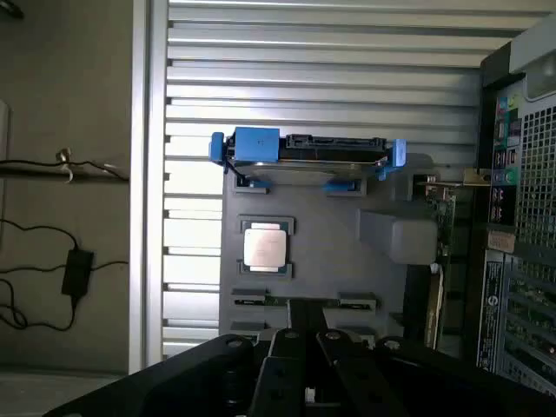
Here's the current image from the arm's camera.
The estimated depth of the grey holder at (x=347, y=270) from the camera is 14 inches.
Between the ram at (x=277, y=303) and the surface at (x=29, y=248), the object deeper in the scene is the surface at (x=29, y=248).
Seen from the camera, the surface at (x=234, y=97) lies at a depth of 14 inches.
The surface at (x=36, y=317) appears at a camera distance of 50 inches.
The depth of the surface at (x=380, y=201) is 14 inches.
